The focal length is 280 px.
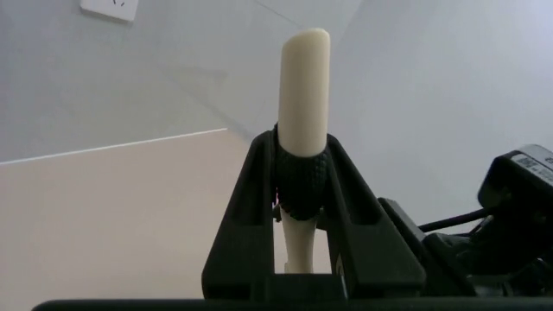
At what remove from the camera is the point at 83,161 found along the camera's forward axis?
0.437 metres

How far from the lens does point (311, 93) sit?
0.285 feet

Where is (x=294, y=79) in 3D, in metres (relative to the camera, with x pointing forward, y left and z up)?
(0.086, -0.006, 0.025)

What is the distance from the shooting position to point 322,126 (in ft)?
0.302

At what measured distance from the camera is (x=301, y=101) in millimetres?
88

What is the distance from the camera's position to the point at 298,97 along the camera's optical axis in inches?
3.45

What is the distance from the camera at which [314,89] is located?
87mm

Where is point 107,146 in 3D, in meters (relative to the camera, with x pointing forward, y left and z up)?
(0.479, 0.286, 0.023)

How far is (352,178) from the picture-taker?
9.2cm

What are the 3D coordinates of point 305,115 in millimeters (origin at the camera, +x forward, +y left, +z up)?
(89, -9, 14)

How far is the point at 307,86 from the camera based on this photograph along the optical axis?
0.086 meters

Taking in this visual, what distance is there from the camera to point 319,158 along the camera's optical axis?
0.094m
